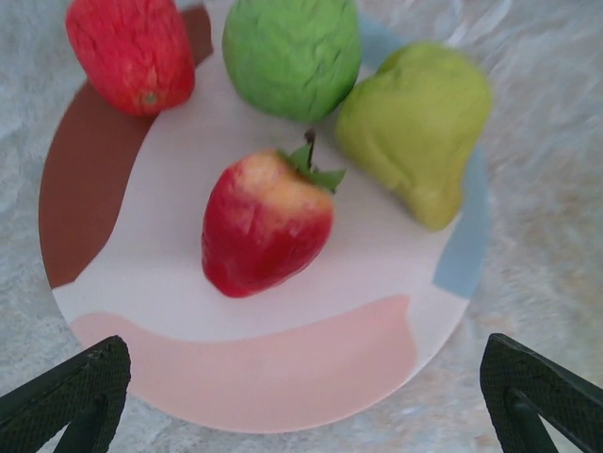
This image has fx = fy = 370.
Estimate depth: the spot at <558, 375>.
roughly 70 mm
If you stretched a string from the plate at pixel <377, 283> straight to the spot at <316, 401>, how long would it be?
roughly 70 mm
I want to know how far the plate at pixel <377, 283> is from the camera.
roughly 205 mm
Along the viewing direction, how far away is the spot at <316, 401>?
roughly 193 mm
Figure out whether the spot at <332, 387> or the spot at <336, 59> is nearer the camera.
the spot at <336, 59>
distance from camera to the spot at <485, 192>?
roughly 215 mm
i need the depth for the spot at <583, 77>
roughly 233 mm
